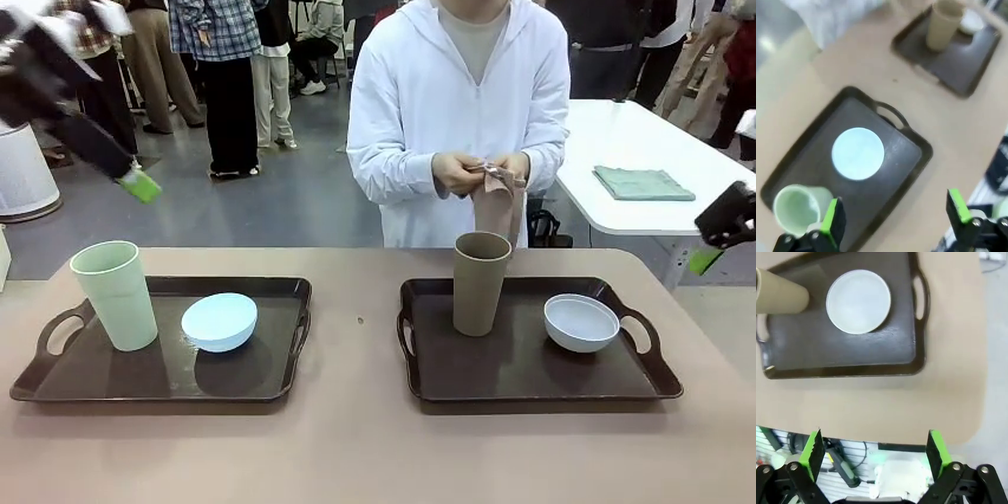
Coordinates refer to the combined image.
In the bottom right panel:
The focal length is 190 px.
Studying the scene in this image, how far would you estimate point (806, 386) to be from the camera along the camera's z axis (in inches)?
17.08

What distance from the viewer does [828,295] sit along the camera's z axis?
324 millimetres

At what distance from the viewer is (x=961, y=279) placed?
1.033ft

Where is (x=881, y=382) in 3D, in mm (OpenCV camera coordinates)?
(0, 8, 392)

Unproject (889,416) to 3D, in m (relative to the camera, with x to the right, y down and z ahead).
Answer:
(0.017, 0.083, 0.407)

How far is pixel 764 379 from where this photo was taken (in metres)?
0.46

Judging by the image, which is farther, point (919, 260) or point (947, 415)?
point (947, 415)

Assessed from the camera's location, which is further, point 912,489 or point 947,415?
point 912,489

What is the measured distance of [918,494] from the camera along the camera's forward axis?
0.45 meters

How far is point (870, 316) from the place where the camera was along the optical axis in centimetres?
35.1

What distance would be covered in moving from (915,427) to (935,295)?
10.71 inches

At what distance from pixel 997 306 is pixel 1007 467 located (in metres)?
1.32

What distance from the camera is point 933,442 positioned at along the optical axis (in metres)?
0.12

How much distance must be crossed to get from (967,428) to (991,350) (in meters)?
1.01

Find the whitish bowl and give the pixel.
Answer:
(858,302)

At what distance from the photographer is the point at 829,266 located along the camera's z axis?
35.6 cm

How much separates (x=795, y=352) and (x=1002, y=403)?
1.38m
